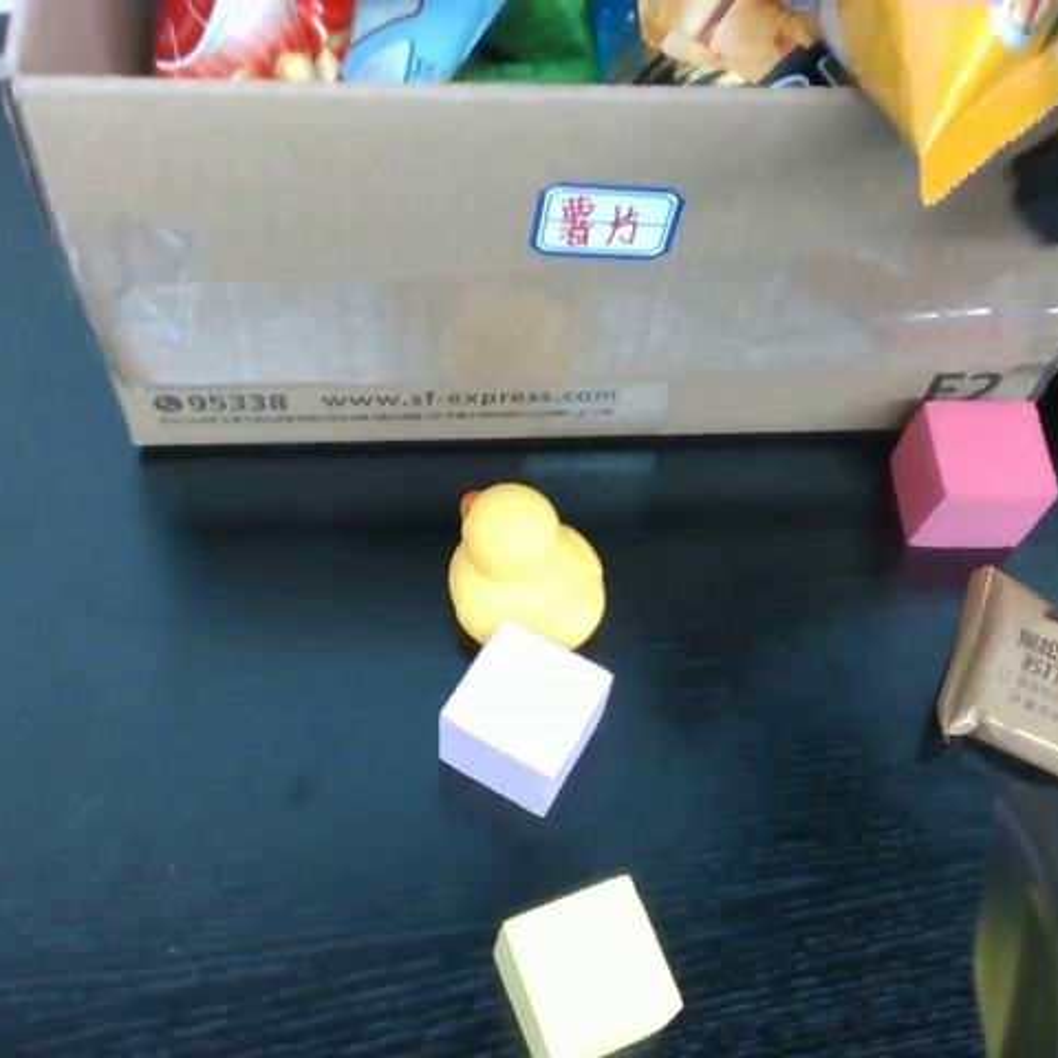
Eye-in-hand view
**how long is the red-written label
Give it in meters.**
Approximately 0.040 m

**Which is the more faraway one, the yellow bag or the red-written label?**
The red-written label

**Any idea how far the yellow bag at (x=975, y=78) is from the red-written label at (x=609, y=219) (meters)?**
Approximately 0.106 m

